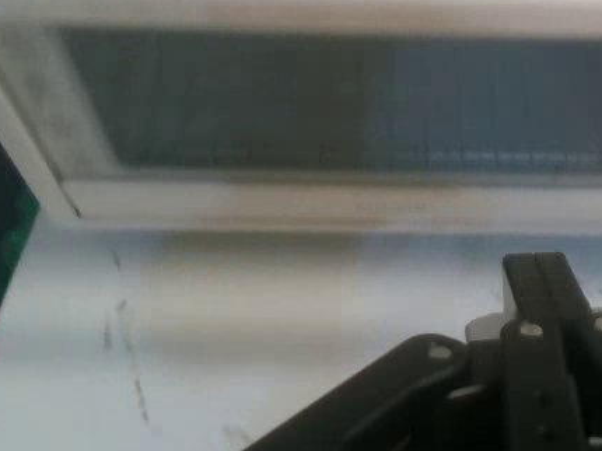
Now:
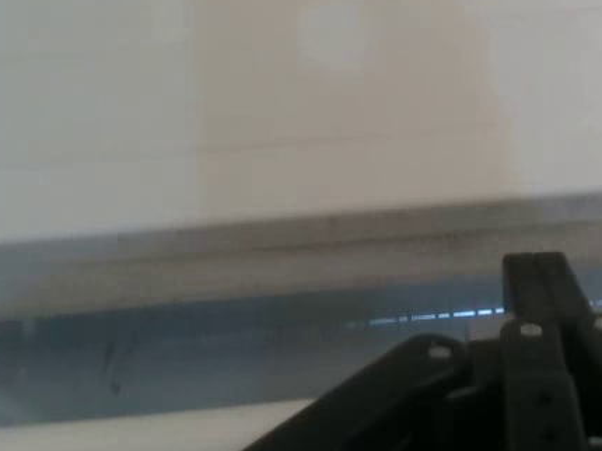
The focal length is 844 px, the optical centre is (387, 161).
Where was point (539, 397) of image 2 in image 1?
on the gripper
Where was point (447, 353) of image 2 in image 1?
on the gripper
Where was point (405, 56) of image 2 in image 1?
out of view
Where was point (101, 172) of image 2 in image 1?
out of view
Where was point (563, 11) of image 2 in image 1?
out of view
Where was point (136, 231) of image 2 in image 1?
out of view
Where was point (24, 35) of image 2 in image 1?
out of view
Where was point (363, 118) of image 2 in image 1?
out of view
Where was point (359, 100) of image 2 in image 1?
out of view
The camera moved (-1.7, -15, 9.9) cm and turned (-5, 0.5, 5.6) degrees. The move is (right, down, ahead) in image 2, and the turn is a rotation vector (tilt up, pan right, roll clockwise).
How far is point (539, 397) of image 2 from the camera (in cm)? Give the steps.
Same point in image 1: it moves with the camera, so can't triangulate
Estimated depth ≈ 11.2 cm
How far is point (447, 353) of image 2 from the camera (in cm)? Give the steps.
Same point in image 1: it moves with the camera, so can't triangulate
Estimated depth ≈ 13.2 cm
